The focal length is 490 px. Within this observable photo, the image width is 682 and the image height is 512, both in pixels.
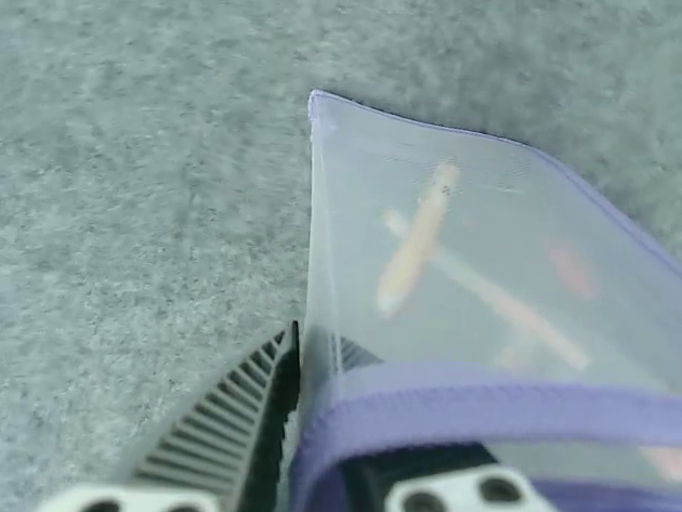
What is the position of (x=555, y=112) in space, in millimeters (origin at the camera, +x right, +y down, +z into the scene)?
(122, -82, 280)

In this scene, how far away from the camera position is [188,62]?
0.854 ft

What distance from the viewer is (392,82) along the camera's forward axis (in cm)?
27.1

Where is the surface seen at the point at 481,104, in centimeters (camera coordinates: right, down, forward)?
(7.9, -8.5, 27.6)

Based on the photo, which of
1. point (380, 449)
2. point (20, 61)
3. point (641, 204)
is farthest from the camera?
point (641, 204)

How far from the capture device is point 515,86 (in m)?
0.278

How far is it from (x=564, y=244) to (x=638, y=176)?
0.068 meters

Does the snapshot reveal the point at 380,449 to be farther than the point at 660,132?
No

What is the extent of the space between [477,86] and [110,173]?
0.672 ft

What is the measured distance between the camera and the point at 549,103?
280 mm

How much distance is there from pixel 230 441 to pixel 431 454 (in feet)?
0.117

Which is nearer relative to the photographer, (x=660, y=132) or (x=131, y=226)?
(x=131, y=226)

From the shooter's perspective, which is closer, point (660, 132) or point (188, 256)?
point (188, 256)

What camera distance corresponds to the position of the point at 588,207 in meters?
0.270

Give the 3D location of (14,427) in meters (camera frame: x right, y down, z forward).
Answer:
(-0.169, 0.089, 0.252)

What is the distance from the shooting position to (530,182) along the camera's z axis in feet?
0.868

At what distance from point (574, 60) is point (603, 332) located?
15.4cm

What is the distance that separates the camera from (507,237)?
0.856 ft

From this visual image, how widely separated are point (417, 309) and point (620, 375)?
0.117 meters

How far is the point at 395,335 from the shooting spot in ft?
0.828

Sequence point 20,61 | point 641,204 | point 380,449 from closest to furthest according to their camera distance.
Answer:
1. point 380,449
2. point 20,61
3. point 641,204

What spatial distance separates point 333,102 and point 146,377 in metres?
0.178

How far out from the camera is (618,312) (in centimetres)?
26.7
